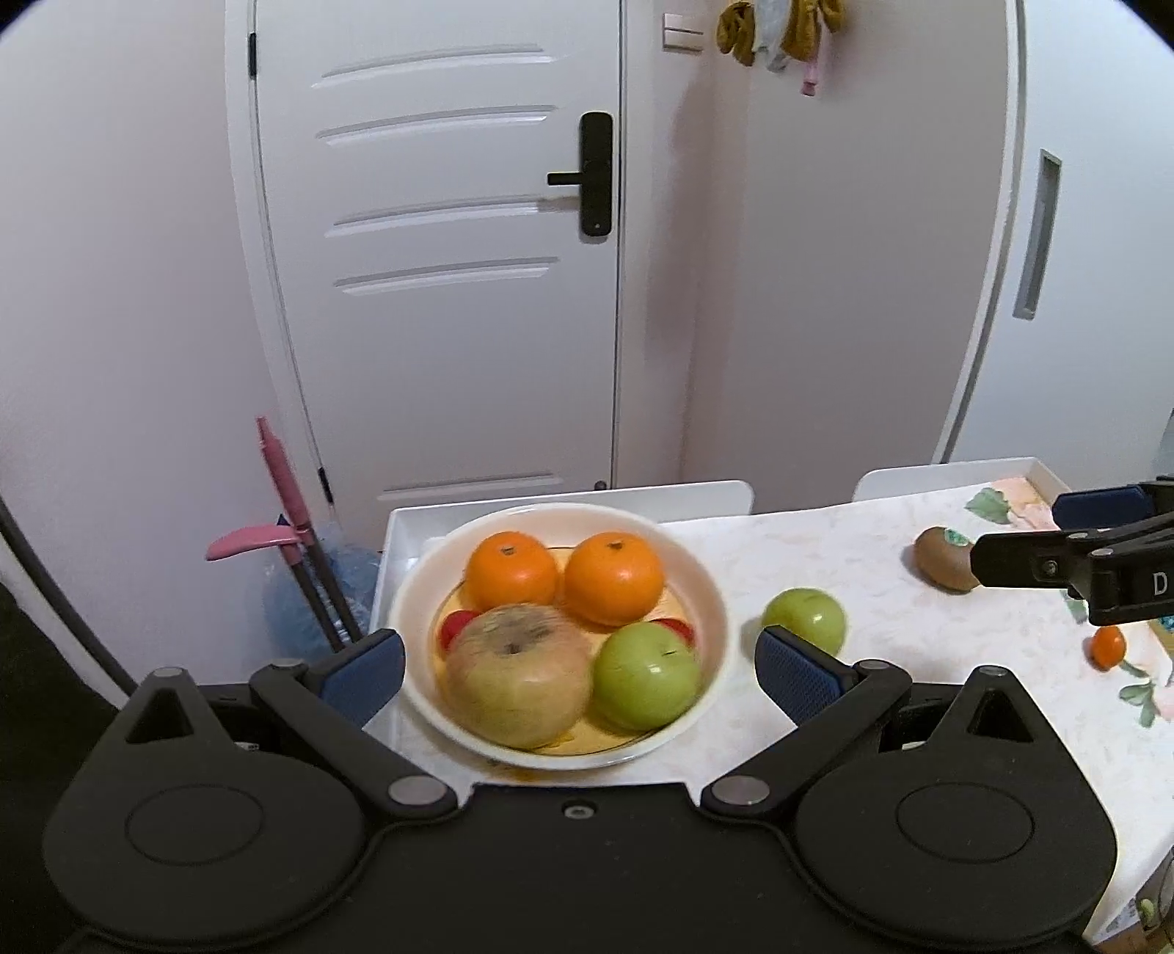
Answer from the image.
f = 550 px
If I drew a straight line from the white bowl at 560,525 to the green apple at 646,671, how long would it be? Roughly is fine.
157 mm

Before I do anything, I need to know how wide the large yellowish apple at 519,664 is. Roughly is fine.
69 mm

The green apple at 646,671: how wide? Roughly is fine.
53 mm

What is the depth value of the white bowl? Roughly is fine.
388 mm

